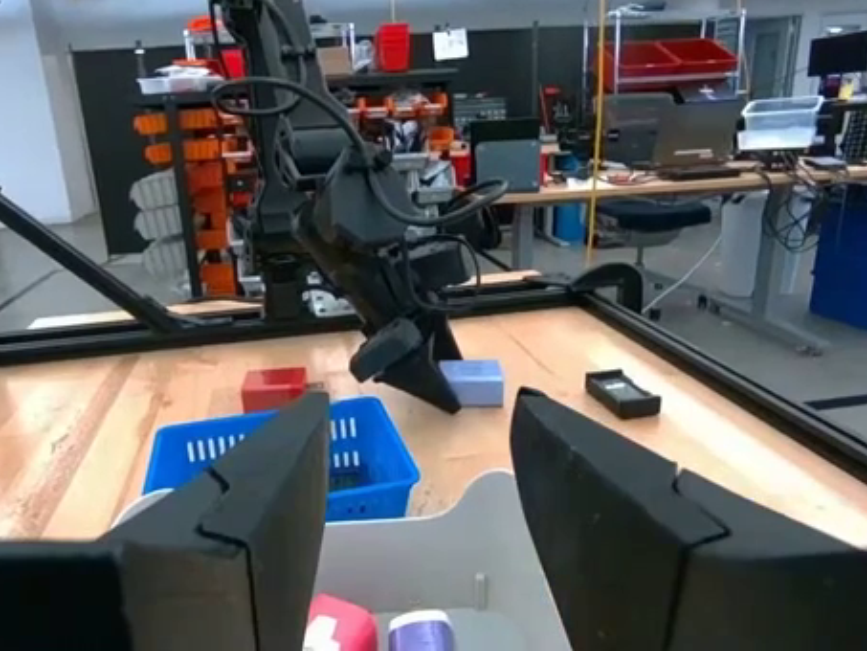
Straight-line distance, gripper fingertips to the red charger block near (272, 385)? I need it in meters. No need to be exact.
My estimate: 0.43 meters.

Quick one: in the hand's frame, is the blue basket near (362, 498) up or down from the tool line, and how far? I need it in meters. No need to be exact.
Shift 0.15 meters down.

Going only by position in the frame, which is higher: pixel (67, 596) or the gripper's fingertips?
In the frame, the gripper's fingertips appear higher than pixel (67, 596).

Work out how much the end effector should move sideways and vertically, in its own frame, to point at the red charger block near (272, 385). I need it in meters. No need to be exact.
You'd move 0.09 meters left and 0.19 meters down.

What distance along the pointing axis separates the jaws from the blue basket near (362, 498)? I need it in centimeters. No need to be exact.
18 centimeters in the pointing direction.

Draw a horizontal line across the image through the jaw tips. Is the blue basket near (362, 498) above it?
No.

